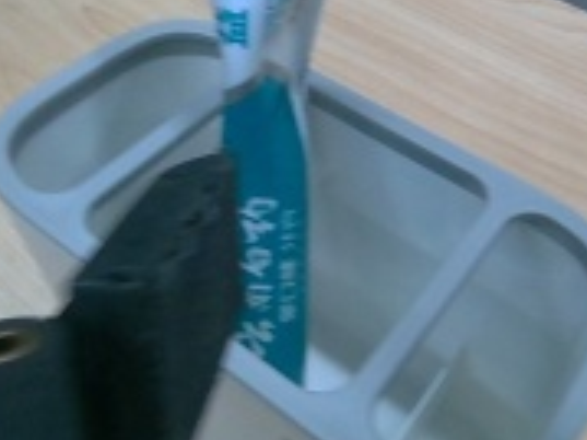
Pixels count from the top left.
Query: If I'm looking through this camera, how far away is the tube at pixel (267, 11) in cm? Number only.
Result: 14.5
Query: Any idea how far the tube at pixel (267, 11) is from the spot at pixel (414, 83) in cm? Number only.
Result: 22.1
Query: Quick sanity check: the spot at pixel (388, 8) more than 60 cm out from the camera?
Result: no
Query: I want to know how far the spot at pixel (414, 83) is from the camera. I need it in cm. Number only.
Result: 35.4
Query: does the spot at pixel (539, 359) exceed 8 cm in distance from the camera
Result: yes
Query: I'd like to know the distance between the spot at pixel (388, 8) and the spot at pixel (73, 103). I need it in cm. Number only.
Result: 24.2
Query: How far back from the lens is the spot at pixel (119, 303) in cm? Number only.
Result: 7.0
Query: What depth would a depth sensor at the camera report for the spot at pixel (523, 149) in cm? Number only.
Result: 32.5
